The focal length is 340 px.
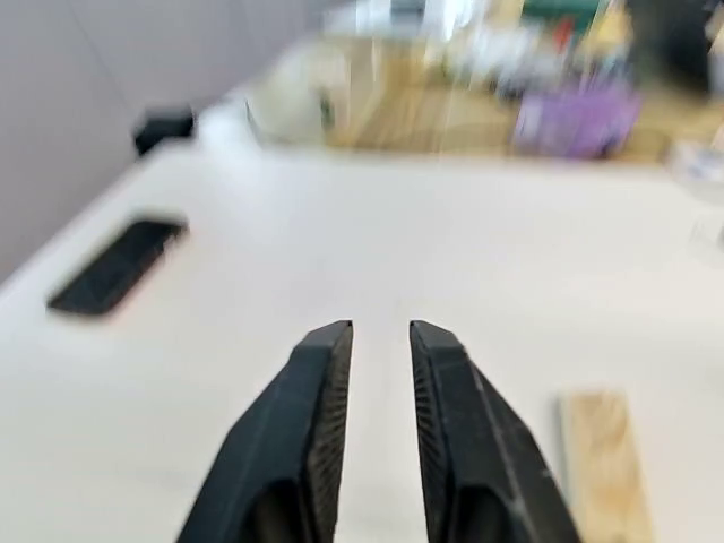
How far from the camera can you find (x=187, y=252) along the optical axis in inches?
14.78

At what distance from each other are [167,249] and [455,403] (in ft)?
1.34

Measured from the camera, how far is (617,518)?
0.20 m

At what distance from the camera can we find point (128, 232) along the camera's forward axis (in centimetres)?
39.1

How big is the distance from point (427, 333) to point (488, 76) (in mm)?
728

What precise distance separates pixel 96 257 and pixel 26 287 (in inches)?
2.95

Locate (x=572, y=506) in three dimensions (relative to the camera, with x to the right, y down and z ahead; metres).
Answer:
(0.119, 0.124, 0.205)

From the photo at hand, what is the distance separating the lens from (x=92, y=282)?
0.34m

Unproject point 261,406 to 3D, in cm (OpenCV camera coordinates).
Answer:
(-2.1, 2.0, 6.4)

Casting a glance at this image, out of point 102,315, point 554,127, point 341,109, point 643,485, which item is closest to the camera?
point 643,485

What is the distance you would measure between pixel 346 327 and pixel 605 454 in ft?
0.73

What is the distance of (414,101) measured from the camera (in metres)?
0.63

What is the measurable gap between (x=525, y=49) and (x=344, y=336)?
77.9 centimetres

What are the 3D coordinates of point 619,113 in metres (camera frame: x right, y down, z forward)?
(0.326, -0.247, 0.455)

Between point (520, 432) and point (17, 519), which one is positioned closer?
point (520, 432)

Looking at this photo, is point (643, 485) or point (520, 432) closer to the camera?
point (520, 432)

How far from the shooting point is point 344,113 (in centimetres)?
57.1

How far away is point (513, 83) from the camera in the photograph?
597 mm

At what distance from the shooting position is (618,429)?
228 millimetres

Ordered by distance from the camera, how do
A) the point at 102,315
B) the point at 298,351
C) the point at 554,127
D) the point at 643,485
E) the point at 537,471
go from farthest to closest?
the point at 554,127, the point at 102,315, the point at 643,485, the point at 298,351, the point at 537,471

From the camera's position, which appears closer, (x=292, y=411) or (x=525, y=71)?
(x=292, y=411)

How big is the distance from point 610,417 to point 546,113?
38.9 centimetres

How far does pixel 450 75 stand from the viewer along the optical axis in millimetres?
700
